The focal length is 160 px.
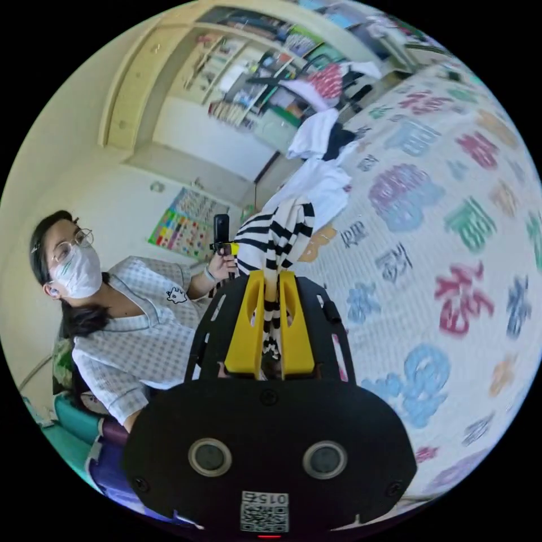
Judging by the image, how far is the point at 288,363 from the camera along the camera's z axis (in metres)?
0.061

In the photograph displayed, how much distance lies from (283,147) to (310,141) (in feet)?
6.540

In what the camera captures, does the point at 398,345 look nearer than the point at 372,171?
Yes

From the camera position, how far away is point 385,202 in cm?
26.0

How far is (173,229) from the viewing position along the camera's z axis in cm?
128.5

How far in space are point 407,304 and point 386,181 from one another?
26.9 centimetres

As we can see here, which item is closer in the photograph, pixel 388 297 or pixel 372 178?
pixel 388 297

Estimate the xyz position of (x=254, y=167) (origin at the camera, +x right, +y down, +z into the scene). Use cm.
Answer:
(-32.8, -196.1, 245.1)

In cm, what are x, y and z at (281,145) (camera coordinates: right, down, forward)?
(12.6, -184.3, 177.0)

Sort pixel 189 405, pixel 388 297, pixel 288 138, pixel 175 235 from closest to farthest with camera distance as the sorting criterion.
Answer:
pixel 189 405 < pixel 388 297 < pixel 175 235 < pixel 288 138

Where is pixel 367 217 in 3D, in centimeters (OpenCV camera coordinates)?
(20.8, -13.1, 29.5)

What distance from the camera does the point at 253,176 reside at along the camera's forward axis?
2626 millimetres

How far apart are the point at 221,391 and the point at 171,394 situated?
20 mm

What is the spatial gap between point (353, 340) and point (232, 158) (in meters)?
3.006

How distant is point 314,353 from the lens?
0.065 metres

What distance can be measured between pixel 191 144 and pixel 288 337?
304.9 centimetres

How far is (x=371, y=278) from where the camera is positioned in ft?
0.844

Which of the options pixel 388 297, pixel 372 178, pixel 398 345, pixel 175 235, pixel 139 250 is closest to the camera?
pixel 398 345

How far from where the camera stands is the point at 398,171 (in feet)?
0.773

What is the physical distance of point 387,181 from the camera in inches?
10.21

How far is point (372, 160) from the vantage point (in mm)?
297

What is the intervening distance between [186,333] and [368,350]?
1.321 feet

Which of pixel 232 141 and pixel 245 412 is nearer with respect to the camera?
pixel 245 412
